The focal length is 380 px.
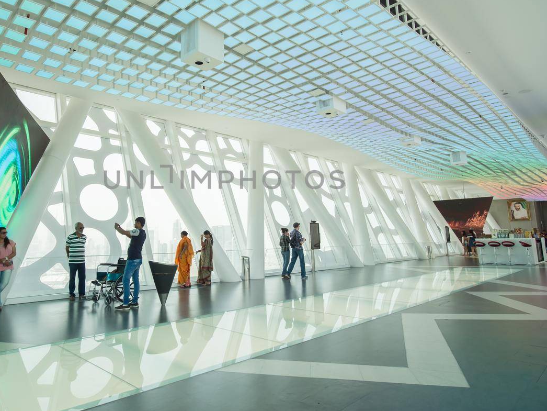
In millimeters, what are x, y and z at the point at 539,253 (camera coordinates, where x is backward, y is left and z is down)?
(-23452, -14400, 2472)

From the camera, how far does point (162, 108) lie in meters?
11.5

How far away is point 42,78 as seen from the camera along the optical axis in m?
8.66

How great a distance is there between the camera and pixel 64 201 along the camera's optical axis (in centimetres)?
1017

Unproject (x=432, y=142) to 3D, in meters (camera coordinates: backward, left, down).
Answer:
(-17.95, -6.93, -2.88)

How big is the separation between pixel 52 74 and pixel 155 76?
243 cm

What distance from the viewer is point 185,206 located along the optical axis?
11972 millimetres

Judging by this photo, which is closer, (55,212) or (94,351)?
(94,351)

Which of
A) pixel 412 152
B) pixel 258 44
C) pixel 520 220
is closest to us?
pixel 258 44

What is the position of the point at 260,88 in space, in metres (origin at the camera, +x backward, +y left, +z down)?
(-10.23, 0.39, -3.22)

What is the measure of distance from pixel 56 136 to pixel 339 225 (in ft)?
45.5

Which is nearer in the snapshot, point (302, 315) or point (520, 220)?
point (302, 315)

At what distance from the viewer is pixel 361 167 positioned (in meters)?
24.3

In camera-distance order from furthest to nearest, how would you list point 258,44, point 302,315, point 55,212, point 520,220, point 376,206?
point 520,220
point 376,206
point 55,212
point 258,44
point 302,315

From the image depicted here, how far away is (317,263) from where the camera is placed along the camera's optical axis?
59.7 ft

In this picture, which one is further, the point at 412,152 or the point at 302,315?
the point at 412,152

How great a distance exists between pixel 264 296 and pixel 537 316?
4.87 m

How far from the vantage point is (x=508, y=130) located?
16054 millimetres

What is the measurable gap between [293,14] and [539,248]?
21796 mm

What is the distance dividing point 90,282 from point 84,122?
4745 millimetres

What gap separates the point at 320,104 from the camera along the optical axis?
11.1 meters

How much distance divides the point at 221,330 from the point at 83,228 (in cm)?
513

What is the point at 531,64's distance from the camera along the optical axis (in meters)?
10.0
